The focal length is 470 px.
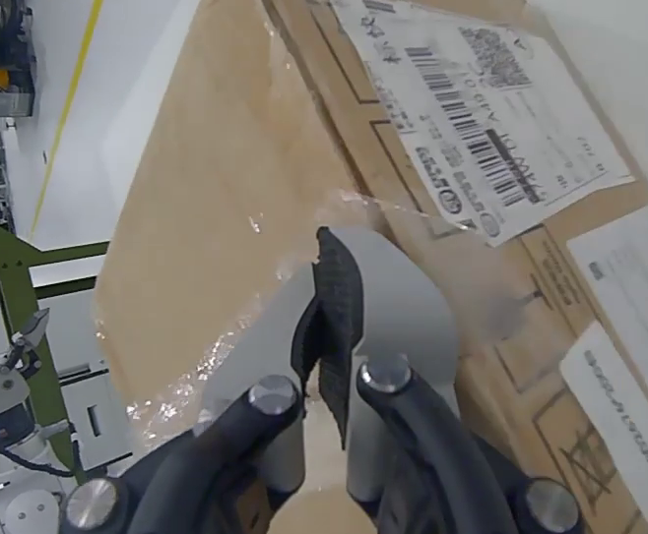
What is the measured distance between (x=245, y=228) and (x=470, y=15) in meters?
0.11

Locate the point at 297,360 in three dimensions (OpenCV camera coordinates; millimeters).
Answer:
(-6, 18, 93)

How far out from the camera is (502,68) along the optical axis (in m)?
0.16

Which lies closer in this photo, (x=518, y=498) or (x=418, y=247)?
(x=518, y=498)

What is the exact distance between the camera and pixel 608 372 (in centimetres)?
12.0

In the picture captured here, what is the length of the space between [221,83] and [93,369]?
6.449 ft

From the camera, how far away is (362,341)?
0.09 meters

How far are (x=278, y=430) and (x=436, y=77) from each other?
0.11 metres

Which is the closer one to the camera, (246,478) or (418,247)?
(246,478)

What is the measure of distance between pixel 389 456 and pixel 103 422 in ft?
6.62

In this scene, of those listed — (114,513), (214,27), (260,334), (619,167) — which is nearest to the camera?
(114,513)

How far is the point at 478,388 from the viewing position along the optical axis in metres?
0.10

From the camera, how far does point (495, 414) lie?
0.10 metres

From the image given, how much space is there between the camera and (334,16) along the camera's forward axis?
0.12 meters

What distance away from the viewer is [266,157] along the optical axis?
13.2cm

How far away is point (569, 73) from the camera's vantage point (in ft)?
0.63

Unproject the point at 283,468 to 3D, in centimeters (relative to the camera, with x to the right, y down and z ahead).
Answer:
(-0.8, 3.6, 8.3)
